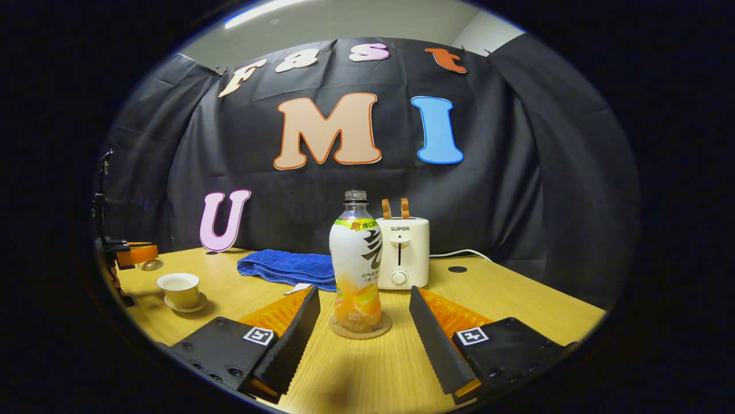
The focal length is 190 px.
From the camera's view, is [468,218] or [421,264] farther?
[468,218]

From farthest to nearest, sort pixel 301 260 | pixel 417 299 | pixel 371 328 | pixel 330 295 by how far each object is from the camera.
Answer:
pixel 301 260 → pixel 330 295 → pixel 371 328 → pixel 417 299

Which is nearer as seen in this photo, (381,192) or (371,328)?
(371,328)

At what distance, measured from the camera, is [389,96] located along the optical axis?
56.5cm

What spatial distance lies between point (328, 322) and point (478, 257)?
0.500m

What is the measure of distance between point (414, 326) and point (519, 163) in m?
0.638

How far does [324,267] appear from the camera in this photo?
1.349ft

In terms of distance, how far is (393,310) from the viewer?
26.7 cm

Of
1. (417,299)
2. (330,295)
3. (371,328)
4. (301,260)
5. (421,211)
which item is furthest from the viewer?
(421,211)

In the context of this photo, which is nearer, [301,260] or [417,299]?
[417,299]

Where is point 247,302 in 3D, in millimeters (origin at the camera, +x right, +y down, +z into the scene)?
(-213, 184, 237)

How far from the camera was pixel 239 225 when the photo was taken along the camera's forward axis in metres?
0.625

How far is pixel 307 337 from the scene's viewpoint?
0.089m

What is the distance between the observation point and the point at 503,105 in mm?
476

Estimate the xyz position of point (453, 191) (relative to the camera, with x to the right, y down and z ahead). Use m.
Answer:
(0.273, -0.071, 0.536)

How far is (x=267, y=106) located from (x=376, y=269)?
2.710ft

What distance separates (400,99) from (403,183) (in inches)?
14.69

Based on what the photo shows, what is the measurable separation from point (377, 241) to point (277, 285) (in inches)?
10.98

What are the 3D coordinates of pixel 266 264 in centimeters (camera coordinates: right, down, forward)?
(-24.0, 14.5, 37.4)

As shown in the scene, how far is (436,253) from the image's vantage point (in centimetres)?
55.0

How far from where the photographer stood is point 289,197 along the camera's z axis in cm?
60.0

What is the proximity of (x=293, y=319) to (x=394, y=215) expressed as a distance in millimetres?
504

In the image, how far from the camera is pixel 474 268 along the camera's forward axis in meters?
0.420
